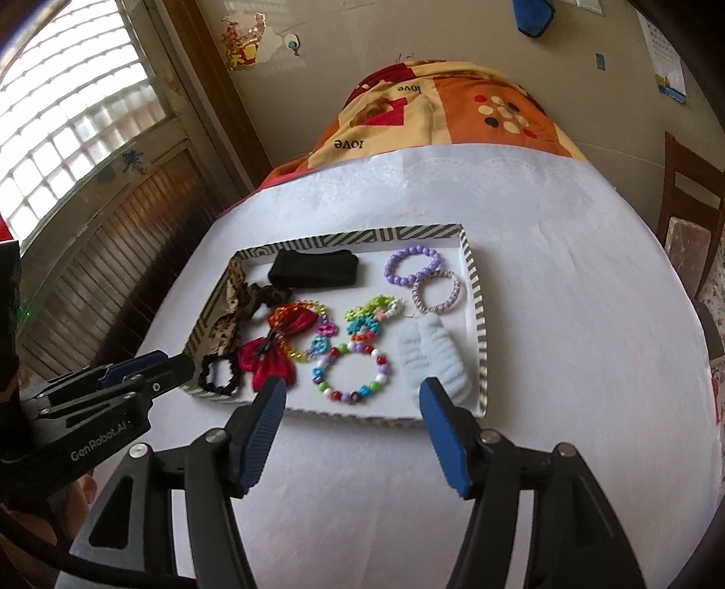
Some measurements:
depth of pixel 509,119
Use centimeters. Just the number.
36.1

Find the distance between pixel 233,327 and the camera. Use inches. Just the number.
12.3

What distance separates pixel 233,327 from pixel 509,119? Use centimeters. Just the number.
57.4

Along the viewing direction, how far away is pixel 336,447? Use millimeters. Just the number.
220

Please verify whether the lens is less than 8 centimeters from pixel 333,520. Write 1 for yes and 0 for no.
0

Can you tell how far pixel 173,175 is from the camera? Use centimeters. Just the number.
51.8

